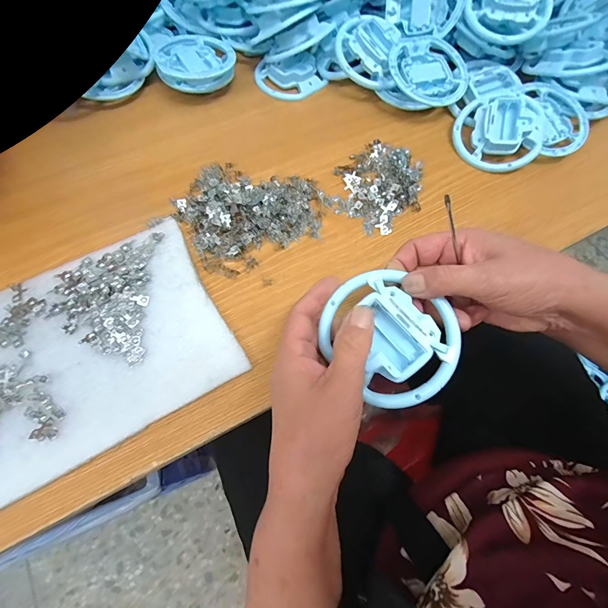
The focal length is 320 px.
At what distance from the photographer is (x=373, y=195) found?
375 millimetres

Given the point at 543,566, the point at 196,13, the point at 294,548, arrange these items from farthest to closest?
1. the point at 196,13
2. the point at 543,566
3. the point at 294,548

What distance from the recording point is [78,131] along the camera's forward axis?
415 millimetres

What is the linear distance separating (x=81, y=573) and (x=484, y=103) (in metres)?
1.356

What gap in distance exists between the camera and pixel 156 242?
336 mm

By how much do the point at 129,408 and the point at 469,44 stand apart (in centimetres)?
60.0

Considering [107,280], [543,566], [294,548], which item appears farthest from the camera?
[107,280]

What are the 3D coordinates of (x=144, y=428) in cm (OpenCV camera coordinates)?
(-13.4, 10.5, 27.2)

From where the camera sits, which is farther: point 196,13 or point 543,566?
point 196,13

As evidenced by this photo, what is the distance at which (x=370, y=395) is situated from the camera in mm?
241

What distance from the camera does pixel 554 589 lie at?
19.3 cm

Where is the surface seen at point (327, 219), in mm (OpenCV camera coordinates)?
(27, -94, 360)

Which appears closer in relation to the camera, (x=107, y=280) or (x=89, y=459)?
(x=89, y=459)

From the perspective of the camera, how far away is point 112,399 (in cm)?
27.5

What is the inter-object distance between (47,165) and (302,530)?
475 millimetres

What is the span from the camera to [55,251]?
1.117 ft

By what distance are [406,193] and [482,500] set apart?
31.8cm

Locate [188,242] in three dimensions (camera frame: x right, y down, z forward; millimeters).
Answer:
(-124, -66, 346)

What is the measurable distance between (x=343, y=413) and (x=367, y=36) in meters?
0.464

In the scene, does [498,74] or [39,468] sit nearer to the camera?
[39,468]

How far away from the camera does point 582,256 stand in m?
1.277

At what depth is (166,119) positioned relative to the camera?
427 millimetres

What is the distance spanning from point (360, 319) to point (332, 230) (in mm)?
163
